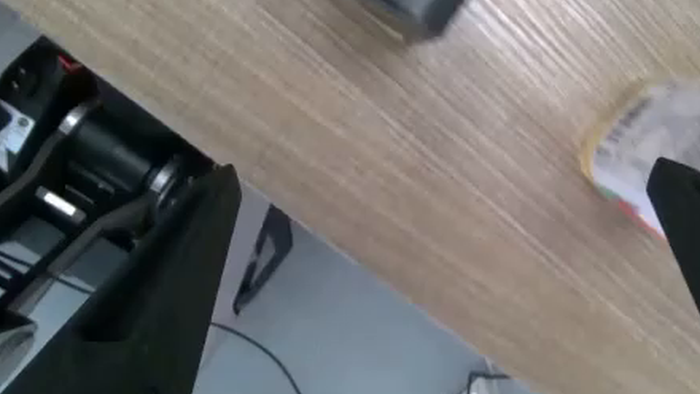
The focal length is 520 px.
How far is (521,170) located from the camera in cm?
23.5

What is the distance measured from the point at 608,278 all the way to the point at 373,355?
2.955 ft

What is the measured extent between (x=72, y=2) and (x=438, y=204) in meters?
0.177

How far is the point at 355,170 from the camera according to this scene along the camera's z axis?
0.786 ft

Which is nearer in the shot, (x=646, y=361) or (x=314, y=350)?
(x=646, y=361)

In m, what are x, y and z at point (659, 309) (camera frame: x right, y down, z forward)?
(0.157, 0.057, 0.248)

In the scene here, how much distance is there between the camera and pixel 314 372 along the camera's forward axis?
3.636ft

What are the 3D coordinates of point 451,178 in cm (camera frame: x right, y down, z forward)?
(4.7, -0.9, 23.8)

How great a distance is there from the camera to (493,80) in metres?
0.225

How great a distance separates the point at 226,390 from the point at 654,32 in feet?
3.629

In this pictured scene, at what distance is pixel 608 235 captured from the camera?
0.240m

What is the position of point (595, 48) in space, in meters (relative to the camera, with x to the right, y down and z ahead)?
(0.108, -0.066, 0.219)

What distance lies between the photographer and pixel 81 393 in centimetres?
7.0

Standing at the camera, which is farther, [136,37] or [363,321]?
[363,321]

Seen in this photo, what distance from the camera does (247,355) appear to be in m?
1.103

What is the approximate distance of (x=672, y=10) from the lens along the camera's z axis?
0.701ft

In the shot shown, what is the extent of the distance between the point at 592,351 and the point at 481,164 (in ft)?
0.386

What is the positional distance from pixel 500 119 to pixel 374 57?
0.204 ft

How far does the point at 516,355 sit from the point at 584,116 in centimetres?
12.5

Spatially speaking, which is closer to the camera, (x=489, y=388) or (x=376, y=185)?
(x=376, y=185)

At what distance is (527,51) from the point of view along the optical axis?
0.222 meters
